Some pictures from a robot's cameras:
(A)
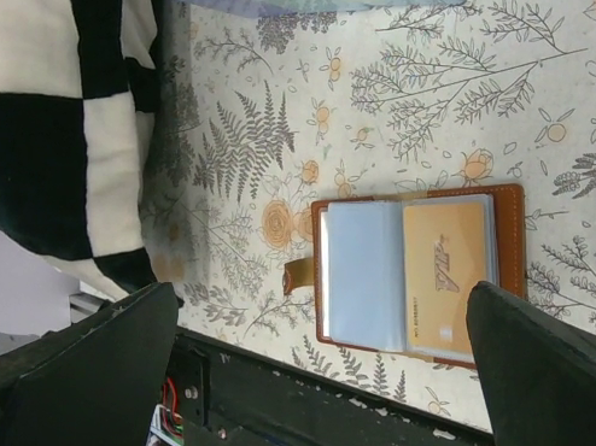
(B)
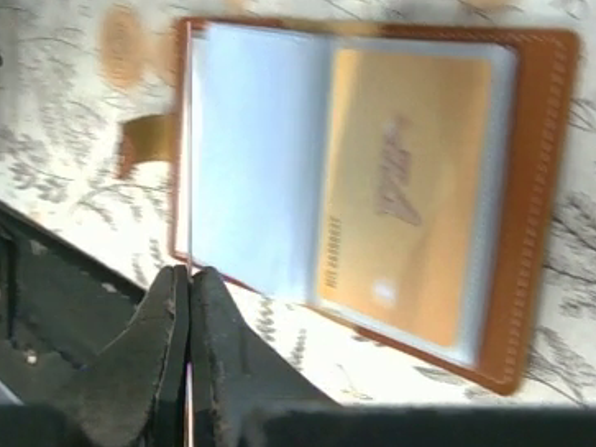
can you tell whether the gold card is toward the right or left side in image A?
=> right
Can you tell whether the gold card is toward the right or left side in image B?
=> right
